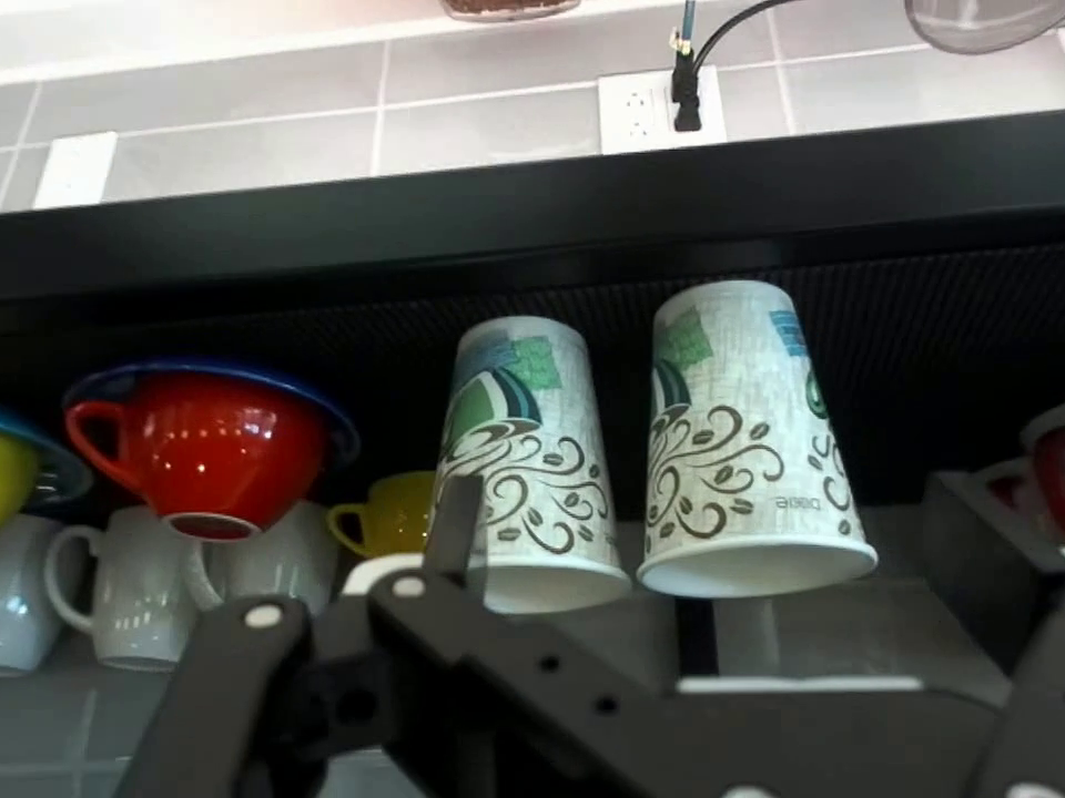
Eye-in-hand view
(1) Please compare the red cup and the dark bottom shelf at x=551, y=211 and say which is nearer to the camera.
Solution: the dark bottom shelf
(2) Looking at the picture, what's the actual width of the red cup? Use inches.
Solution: 3.0 inches
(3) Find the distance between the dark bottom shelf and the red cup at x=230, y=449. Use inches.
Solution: 7.1 inches
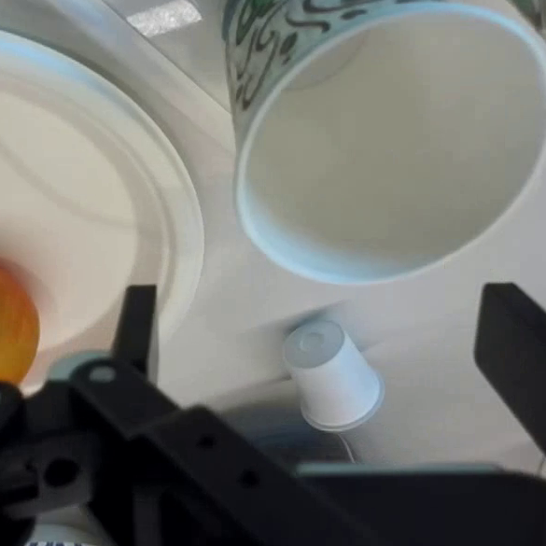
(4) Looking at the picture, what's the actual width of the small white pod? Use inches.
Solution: 1.7 inches
